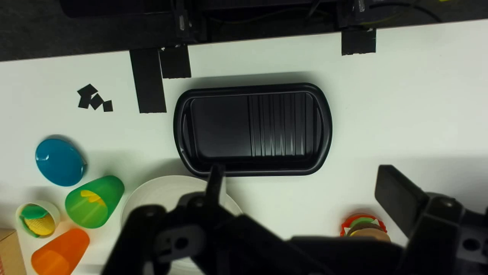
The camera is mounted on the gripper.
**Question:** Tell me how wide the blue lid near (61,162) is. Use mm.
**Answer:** About 99 millimeters across.

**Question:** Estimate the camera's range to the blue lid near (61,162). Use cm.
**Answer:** 53.4 centimeters, roughly.

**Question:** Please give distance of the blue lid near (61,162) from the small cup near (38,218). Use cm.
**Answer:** 11.2 centimeters or so.

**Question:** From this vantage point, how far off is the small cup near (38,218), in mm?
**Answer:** 527 millimeters, roughly.

